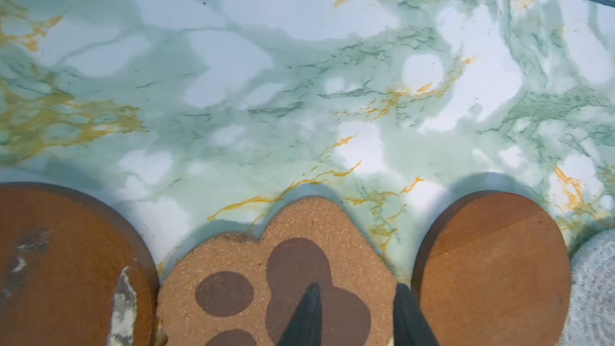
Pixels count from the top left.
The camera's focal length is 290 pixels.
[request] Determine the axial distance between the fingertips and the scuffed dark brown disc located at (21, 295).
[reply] It's 1.6 cm.
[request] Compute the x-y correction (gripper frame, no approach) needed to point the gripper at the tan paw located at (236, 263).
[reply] The gripper should go 5.7 cm left and 3.0 cm down.
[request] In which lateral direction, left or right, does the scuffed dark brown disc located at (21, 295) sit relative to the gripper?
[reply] I'd say left.
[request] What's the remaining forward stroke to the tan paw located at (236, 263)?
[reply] That'd be 3.9 cm.
